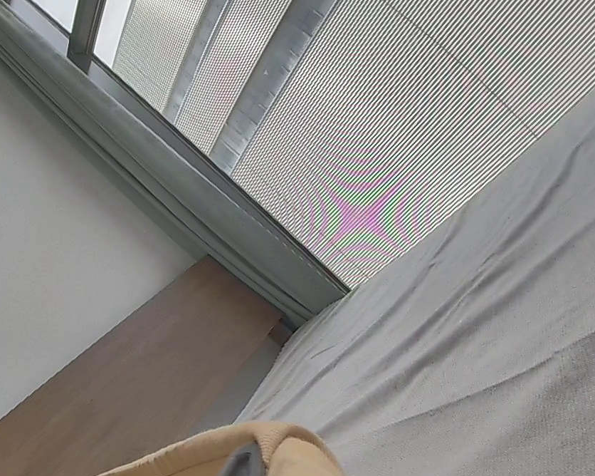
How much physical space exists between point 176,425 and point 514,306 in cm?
97.0

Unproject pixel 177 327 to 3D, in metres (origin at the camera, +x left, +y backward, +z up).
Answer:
(0.407, -1.195, -0.304)

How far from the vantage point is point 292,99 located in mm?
1148

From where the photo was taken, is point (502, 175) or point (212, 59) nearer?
point (502, 175)

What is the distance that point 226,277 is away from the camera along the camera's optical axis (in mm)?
1434

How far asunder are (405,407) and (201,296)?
1034 millimetres

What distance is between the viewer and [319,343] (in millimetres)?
1002

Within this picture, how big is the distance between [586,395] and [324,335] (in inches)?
32.60

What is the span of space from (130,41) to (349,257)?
1.253 m

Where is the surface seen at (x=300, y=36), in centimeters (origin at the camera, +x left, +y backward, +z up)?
(-1.7, -104.7, 61.0)

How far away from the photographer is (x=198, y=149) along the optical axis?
4.686 feet

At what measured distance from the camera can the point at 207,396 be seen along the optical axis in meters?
1.083

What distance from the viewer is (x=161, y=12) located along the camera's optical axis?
1.219 m

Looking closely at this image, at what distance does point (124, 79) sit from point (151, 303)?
3.278ft

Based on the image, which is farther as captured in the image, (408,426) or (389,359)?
(389,359)

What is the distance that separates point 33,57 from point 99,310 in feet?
4.078

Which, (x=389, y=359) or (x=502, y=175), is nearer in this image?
(x=389, y=359)

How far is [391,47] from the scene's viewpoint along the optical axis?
952 millimetres

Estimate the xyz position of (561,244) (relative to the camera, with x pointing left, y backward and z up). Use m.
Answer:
(-0.317, -0.392, -0.006)

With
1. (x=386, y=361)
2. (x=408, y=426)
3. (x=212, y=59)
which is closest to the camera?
(x=408, y=426)

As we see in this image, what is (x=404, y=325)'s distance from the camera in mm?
625

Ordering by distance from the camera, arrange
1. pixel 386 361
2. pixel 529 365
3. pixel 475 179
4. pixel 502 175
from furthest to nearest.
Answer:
1. pixel 475 179
2. pixel 502 175
3. pixel 386 361
4. pixel 529 365

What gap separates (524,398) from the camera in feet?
0.879
